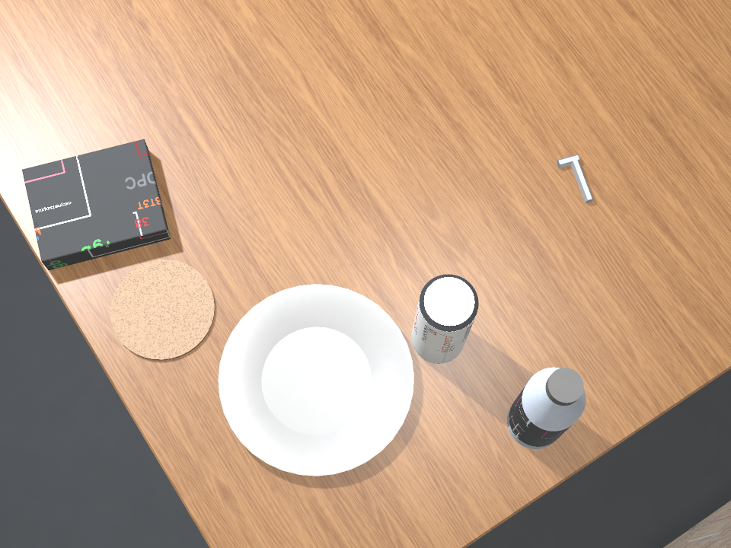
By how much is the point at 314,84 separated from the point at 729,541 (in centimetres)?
82.5

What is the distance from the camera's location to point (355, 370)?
1.156m

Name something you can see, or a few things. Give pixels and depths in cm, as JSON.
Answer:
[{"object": "bottle", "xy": [547, 407], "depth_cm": 101.0}, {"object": "coaster", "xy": [162, 310], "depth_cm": 117.1}]

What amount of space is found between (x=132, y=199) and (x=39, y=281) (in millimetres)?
1057

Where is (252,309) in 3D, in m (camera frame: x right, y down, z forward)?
(-0.111, 0.035, 1.161)

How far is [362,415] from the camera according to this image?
1.141 meters

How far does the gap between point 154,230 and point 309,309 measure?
6.77 inches

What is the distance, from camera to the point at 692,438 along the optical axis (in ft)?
6.888

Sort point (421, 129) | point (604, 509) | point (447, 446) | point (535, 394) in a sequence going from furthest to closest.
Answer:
1. point (604, 509)
2. point (421, 129)
3. point (447, 446)
4. point (535, 394)

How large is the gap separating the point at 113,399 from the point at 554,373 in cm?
127.7

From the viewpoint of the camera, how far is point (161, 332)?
1164 millimetres

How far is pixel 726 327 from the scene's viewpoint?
1.179 metres

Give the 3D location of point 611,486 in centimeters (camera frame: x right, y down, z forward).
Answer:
(43.1, 37.4, 207.1)

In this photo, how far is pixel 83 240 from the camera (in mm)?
1163

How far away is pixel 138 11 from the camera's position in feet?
4.181

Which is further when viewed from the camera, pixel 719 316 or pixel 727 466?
pixel 727 466

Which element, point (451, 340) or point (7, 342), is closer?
point (451, 340)

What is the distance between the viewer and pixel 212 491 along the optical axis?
3.684 ft
